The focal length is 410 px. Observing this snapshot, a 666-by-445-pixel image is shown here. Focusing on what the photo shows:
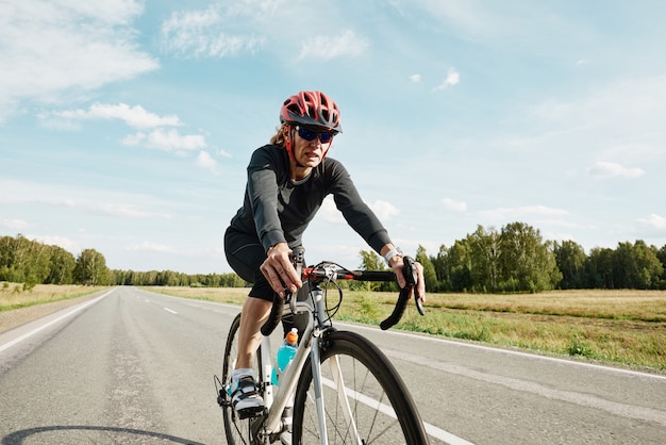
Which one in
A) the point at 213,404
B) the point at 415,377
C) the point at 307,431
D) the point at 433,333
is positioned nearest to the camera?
the point at 307,431

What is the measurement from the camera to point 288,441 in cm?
223

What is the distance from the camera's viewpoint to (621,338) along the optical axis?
52.6 feet

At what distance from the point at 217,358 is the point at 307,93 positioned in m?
5.75

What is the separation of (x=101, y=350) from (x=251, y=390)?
6.73 metres

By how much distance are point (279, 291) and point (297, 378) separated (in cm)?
72

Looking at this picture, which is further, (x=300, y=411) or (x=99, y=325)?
(x=99, y=325)

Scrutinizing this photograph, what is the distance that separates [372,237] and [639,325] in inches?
1168

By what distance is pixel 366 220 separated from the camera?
96.2 inches

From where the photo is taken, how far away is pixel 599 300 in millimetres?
47562

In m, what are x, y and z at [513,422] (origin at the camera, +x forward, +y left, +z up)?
(3.52, -1.54, -1.70)

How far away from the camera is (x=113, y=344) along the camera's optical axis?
8.55 m

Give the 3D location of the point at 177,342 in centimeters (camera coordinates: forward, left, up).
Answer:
(871, 329, -253)

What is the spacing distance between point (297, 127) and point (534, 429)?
3.04m

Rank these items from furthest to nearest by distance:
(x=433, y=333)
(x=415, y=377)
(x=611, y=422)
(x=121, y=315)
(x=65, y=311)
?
(x=65, y=311)
(x=121, y=315)
(x=433, y=333)
(x=415, y=377)
(x=611, y=422)

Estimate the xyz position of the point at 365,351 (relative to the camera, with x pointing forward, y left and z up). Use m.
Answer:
(1.67, -0.13, -0.52)

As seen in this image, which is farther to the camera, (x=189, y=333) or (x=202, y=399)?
(x=189, y=333)

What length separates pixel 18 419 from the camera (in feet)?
12.4

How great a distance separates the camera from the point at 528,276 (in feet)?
247

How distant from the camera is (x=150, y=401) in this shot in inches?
174

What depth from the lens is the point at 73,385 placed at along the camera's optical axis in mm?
5141

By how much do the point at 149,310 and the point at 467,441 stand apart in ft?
63.2

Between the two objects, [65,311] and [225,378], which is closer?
[225,378]
